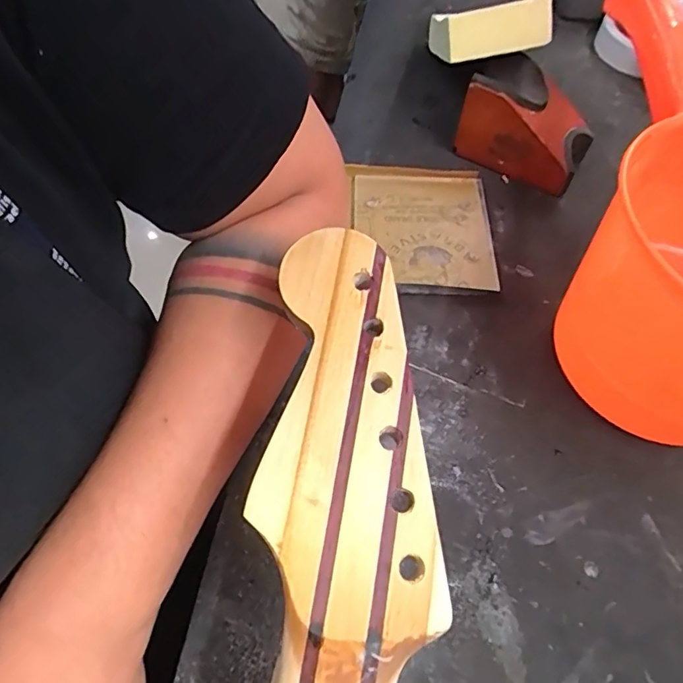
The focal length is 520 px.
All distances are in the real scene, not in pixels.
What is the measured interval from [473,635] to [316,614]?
0.114 m

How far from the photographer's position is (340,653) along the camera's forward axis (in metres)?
0.181

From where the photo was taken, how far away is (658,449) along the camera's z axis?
0.307 meters

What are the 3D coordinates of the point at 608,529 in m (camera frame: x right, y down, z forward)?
(0.146, 0.103, 0.284)

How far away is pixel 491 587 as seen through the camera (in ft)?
0.878

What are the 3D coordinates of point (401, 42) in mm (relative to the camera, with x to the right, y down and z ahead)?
(60, -302, 524)

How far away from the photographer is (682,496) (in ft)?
0.959

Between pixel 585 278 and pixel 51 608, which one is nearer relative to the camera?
pixel 51 608

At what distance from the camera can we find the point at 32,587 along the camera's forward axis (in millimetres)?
225

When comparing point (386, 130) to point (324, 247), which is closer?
point (324, 247)

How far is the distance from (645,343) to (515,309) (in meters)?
0.117

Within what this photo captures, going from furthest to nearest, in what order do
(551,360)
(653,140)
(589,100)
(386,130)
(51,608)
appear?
(589,100)
(386,130)
(551,360)
(653,140)
(51,608)

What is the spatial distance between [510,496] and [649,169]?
21.0cm

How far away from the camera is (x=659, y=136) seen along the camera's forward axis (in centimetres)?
27.7

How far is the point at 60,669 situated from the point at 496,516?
0.716ft

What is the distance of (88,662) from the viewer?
0.222 metres

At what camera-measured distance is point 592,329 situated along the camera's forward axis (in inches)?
11.45

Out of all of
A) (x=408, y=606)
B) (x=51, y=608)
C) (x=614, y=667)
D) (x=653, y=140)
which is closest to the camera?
(x=408, y=606)

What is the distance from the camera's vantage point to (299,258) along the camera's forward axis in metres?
0.240

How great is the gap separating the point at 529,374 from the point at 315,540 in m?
0.195

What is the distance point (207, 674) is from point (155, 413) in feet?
0.414

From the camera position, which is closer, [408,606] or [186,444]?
[408,606]

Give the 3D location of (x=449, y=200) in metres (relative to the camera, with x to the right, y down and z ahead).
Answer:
(0.084, -0.110, 0.405)
